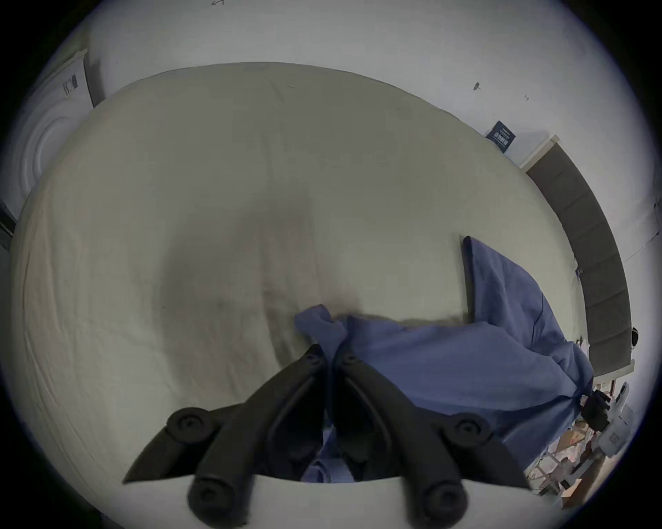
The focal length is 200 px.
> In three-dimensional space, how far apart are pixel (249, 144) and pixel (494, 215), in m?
0.370 m
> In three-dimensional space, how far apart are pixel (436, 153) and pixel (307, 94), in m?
0.246 m
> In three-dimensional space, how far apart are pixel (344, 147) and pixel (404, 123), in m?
0.202 m
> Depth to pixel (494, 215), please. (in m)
0.248 m
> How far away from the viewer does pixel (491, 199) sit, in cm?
26.9 cm
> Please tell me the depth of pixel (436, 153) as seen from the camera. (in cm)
26.5 cm
